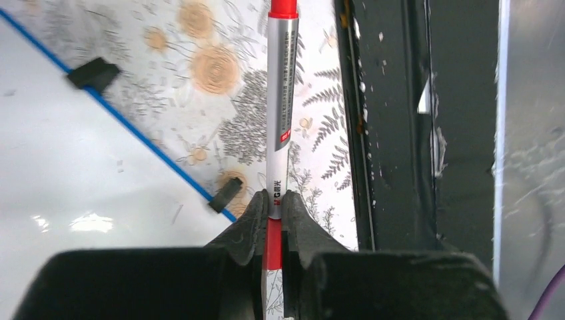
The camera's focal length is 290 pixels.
What's the camera depth reading for the whiteboard at (66, 187) (inches)? Round it. -> 8 inches.
The point at (158, 203) is how far from the camera (inches)? Round it. -> 9 inches.
What's the distance from my viewpoint to the marker at (281, 100) (inches)? Round it. -> 4 inches.
From the camera, how far is the point at (96, 126) (inches)? Round it. -> 9 inches.
Compare the point at (282, 235) with the point at (256, 185): which one is closer to the camera? -> The point at (282, 235).
Please tell me the depth of the point at (41, 195) as seen from the camera. Give it in inches. Round it. -> 7 inches.
If I'm looking through this camera, how far away is the point at (276, 123) (inches)? Round it. -> 5 inches.
how far is it the marker at (281, 100) to the whiteboard at (66, 187)
Give it in inches. Round it. -> 7 inches.
